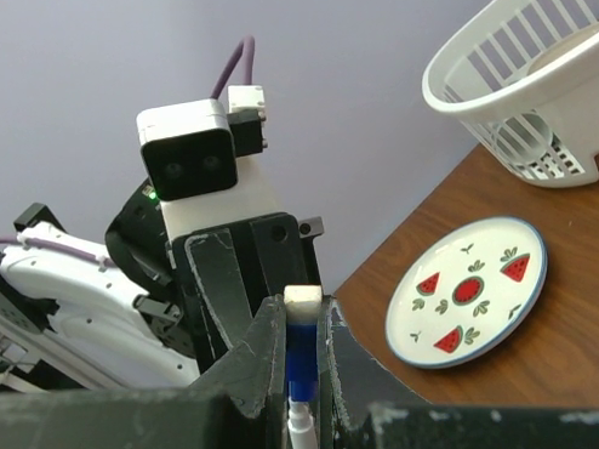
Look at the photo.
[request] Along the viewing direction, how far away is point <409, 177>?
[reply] About 79.4 centimetres.
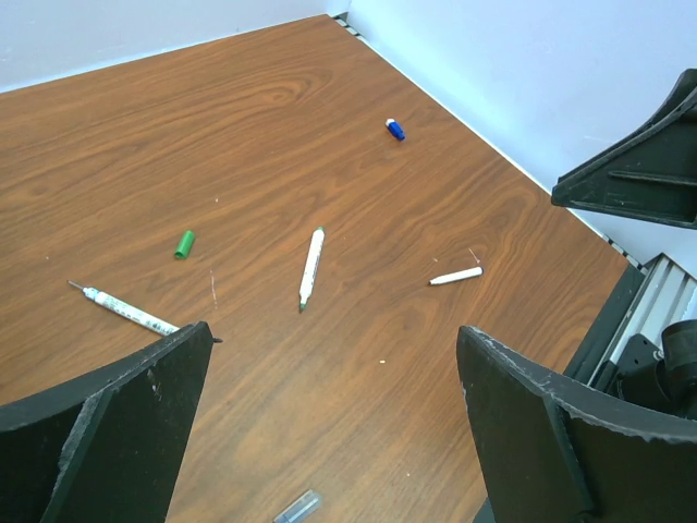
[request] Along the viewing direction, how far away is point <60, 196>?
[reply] About 45.1 centimetres.
